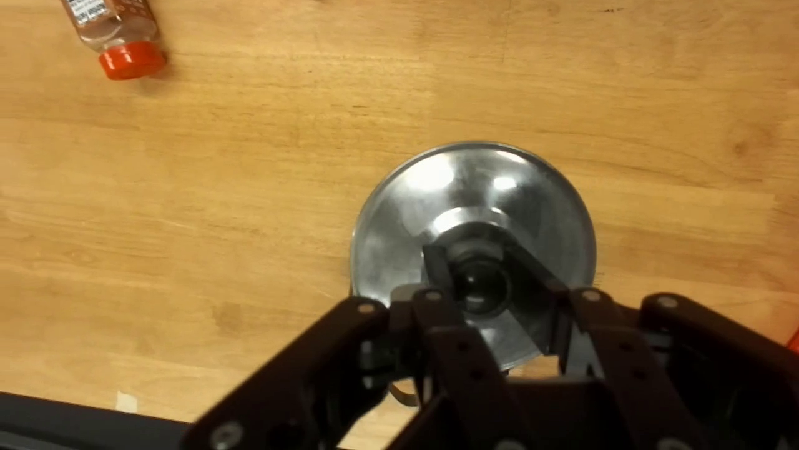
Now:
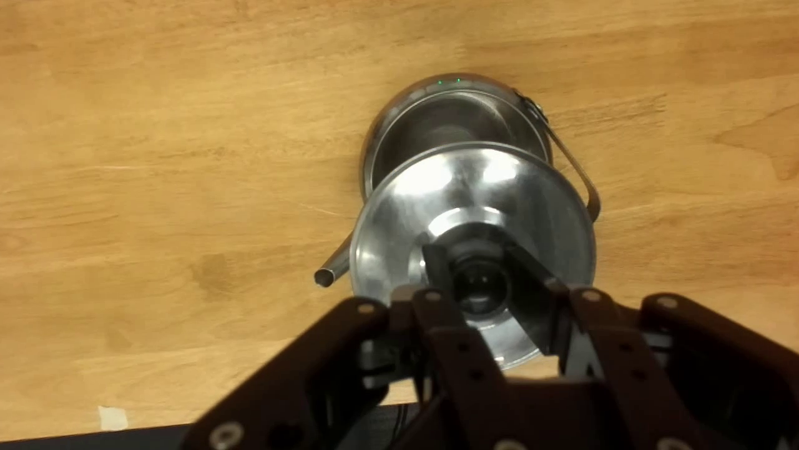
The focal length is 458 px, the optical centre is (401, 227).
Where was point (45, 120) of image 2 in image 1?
[132, 179]
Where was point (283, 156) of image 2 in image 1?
[301, 246]
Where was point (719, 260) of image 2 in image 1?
hidden
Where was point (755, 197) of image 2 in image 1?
hidden
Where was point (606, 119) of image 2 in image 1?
hidden
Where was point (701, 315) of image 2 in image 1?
on the gripper
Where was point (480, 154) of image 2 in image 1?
moved
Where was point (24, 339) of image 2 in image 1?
[75, 328]
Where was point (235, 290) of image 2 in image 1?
[242, 333]
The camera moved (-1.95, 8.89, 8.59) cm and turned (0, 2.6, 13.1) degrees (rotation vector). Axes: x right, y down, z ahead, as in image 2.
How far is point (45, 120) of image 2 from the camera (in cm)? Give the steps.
In image 1: (132, 179)
Lens distortion: small
With the camera's turn undone = (132, 179) rotated by (0, -2.6, -13.1) degrees = (99, 244)
Parallax in y = 244 - 120 = 124 px
Pixels from centre = 244 - 227 = 17 px
Depth = (focal length · move down - pixels from centre · move ahead) / parallax = (458 · 8.89 - 17 · 8.59) / 124 = (4071.62 - 146.03) / 124 = 3925.59 / 124 = 31.7 cm
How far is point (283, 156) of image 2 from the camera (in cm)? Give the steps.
In image 1: (301, 246)
Lens distortion: small
With the camera's turn undone = (301, 246) rotated by (0, -2.6, -13.1) degrees = (286, 271)
Parallax in y = 271 - 156 = 115 px
Pixels from centre = 271 - 227 = 44 px
Depth = (focal length · move down - pixels from centre · move ahead) / parallax = (458 · 8.89 - 44 · 8.59) / 115 = (4071.62 - 377.96) / 115 = 3693.66 / 115 = 32.1 cm
